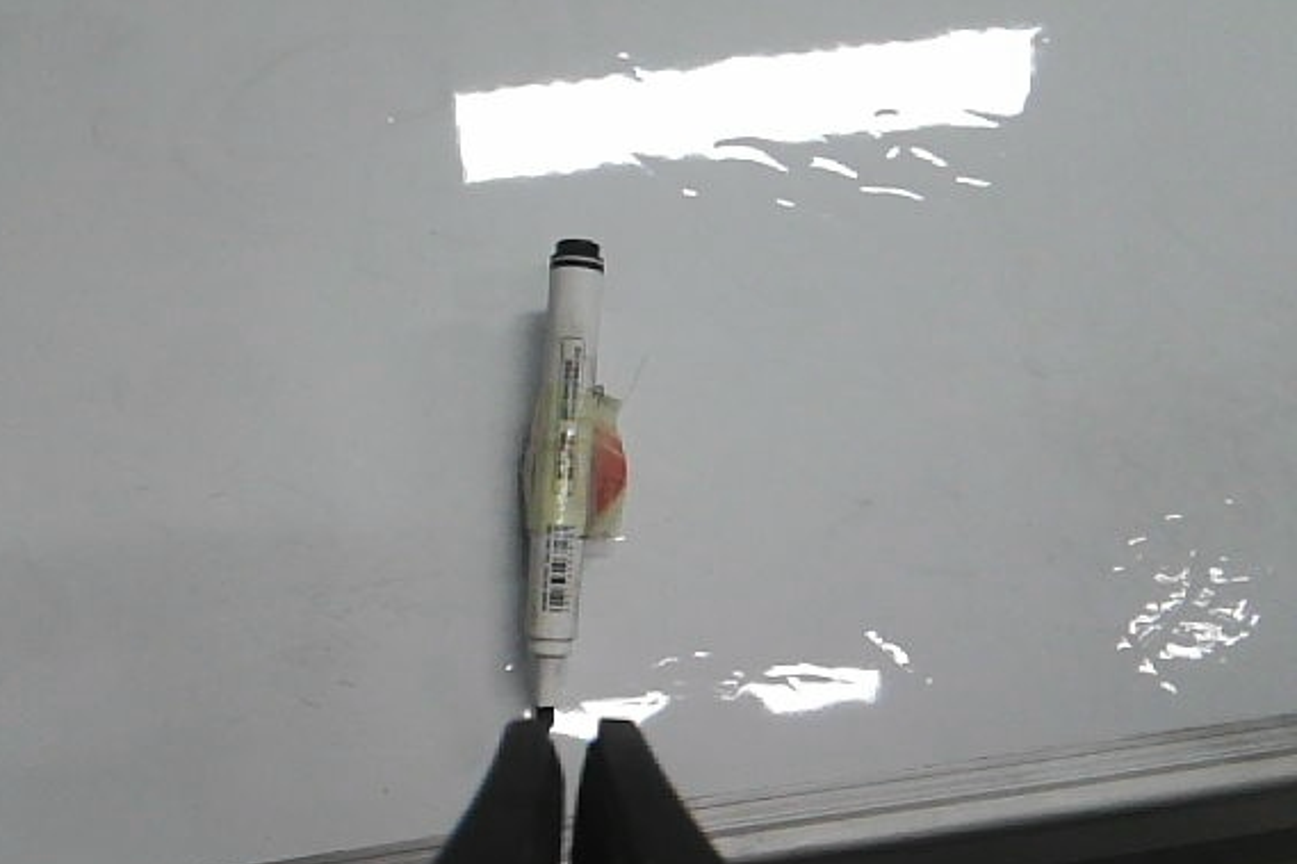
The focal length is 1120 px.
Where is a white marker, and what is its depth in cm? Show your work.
Pixel: (559, 447)
Edge pixels: (524, 473), (590, 478)
Span in pixels = sqrt((590 - 524)^2 + (478 - 473)^2) = 66 px
Physical span ≈ 1.8 cm
Distance = focal length * physical span / span in pixels = 1120 * 1.8 / 66 = 30.5 cm
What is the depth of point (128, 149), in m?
0.331
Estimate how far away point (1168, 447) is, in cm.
35.2
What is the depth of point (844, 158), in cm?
35.5
